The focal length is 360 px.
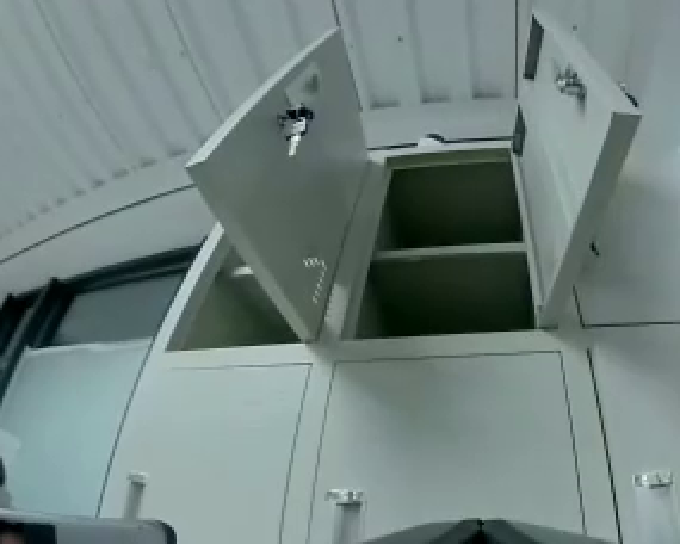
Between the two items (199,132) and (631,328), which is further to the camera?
(199,132)

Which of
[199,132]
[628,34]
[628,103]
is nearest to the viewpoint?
[628,103]

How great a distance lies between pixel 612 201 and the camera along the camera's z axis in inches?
17.92

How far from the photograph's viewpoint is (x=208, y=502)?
369mm

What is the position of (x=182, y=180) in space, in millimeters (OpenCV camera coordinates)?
(-877, -509, 2102)

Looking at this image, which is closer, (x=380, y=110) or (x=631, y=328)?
(x=631, y=328)

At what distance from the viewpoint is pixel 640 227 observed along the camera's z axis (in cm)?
40.3

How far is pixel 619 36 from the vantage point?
1145 millimetres

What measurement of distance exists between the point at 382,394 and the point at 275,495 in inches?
6.10

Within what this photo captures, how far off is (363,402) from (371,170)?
0.468 meters

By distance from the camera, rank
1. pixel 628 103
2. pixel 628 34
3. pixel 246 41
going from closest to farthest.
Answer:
pixel 628 103 → pixel 628 34 → pixel 246 41

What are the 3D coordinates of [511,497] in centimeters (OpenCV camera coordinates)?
(14.0, 20.0, 25.3)

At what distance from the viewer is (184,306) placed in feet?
1.979

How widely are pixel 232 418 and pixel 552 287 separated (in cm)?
39.3

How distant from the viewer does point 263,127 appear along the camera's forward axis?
14.90 inches

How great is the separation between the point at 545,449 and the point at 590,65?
361 mm

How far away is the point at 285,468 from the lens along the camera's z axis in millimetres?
361

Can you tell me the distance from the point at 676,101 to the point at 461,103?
0.959m

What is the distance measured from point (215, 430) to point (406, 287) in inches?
14.78

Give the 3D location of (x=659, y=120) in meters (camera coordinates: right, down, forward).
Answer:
(1.258, -0.737, 1.108)

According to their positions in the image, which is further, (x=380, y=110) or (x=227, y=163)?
(x=380, y=110)

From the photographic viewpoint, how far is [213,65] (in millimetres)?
1786

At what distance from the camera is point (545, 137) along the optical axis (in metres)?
0.382
